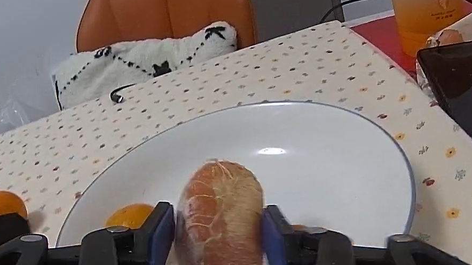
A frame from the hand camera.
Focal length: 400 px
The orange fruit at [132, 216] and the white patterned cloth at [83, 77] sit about 75.0 cm from each other.
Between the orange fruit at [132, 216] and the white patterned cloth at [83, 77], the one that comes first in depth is the orange fruit.
